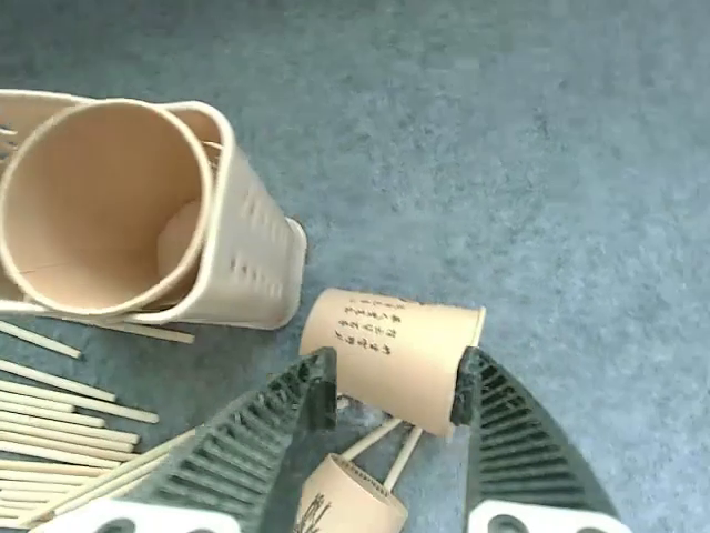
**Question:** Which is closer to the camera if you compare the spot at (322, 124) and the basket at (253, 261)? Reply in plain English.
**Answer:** From the camera's viewpoint, the closer of the spot at (322, 124) and the basket at (253, 261) is the basket at (253, 261).

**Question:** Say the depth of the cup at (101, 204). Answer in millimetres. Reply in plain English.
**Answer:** In camera coordinates, the cup at (101, 204) has a depth of 211 millimetres.

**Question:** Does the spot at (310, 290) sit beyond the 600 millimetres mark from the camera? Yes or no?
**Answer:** no

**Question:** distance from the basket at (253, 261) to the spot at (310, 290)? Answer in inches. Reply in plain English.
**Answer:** The basket at (253, 261) and the spot at (310, 290) are 4.1 inches apart.

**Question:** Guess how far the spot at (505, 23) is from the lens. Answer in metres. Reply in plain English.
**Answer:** From the viewpoint of this photo, the spot at (505, 23) is 0.339 metres away.

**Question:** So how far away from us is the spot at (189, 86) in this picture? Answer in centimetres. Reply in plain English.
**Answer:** The camera sees the spot at (189, 86) at a depth of 34.3 centimetres.

